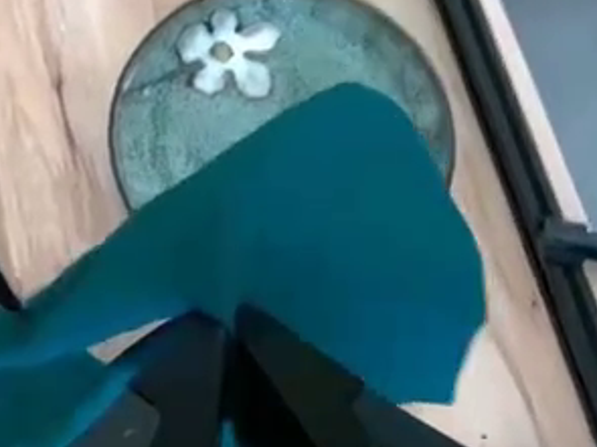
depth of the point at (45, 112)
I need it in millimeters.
I'd estimate 415 millimeters.
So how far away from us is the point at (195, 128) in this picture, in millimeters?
The camera is 418 millimeters from the point at (195, 128).
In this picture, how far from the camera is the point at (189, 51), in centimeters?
About 42.6 centimeters.
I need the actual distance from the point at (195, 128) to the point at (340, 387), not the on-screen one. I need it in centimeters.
Estimated: 35.9 centimeters.
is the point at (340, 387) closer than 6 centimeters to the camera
no
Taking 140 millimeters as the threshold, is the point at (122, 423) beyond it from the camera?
no
